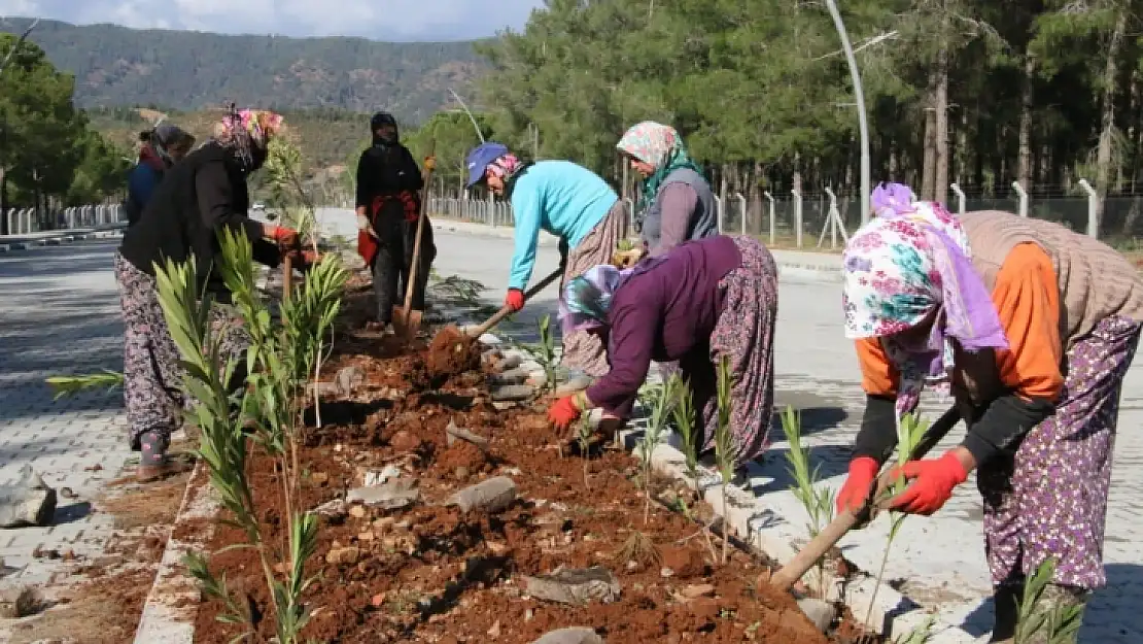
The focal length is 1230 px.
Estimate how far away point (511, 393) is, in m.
7.047
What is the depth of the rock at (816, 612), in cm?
344.3
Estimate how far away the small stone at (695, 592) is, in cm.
361.0
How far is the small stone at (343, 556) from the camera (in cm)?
394.4
